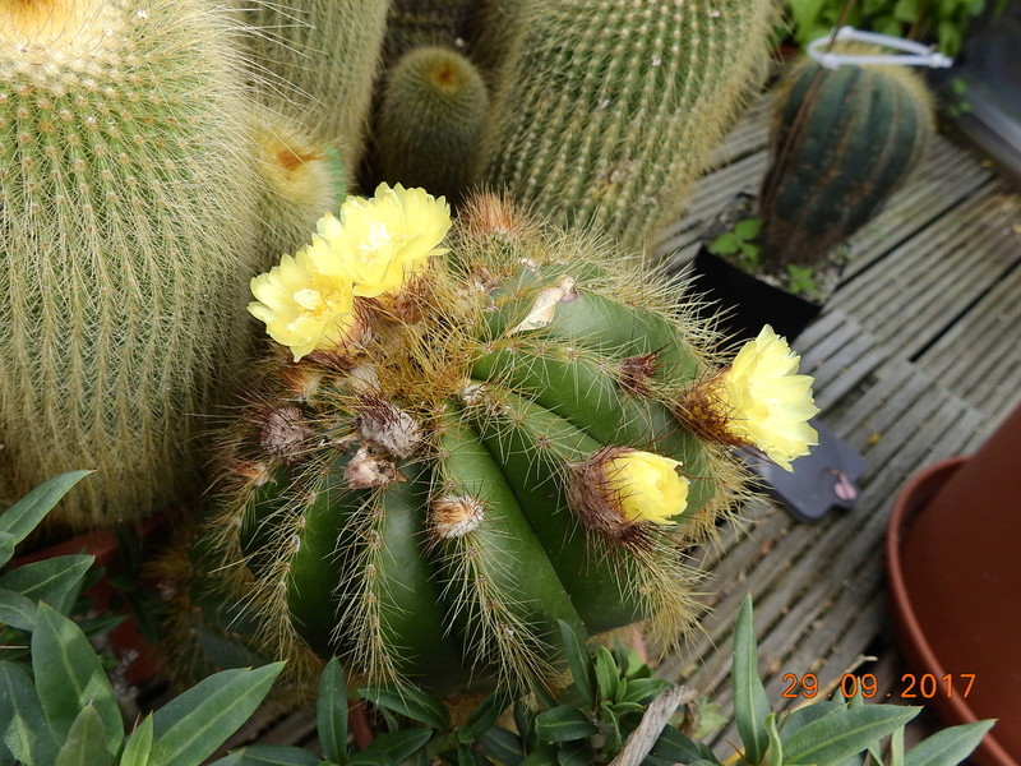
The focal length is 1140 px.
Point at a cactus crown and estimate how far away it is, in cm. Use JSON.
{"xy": [466, 447], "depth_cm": 41.4}
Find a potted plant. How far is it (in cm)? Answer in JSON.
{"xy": [812, 193], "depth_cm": 75.9}
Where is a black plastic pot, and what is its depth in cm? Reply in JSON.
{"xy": [747, 300], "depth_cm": 79.1}
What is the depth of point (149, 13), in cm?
41.5
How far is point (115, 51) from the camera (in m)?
0.403
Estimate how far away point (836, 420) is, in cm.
80.9
